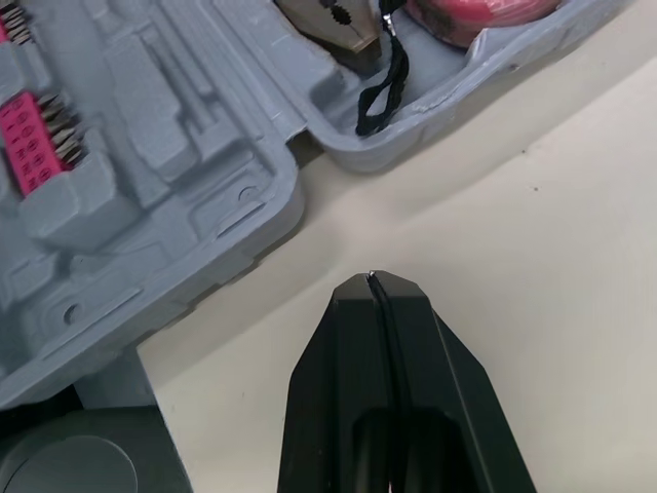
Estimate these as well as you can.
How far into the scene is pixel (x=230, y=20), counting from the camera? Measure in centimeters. 14.5 cm
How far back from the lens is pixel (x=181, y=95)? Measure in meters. 0.141 m
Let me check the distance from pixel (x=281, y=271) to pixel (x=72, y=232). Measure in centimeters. 7.1 cm
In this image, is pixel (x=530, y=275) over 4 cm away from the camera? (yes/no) yes
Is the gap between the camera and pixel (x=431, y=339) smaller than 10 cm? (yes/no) yes
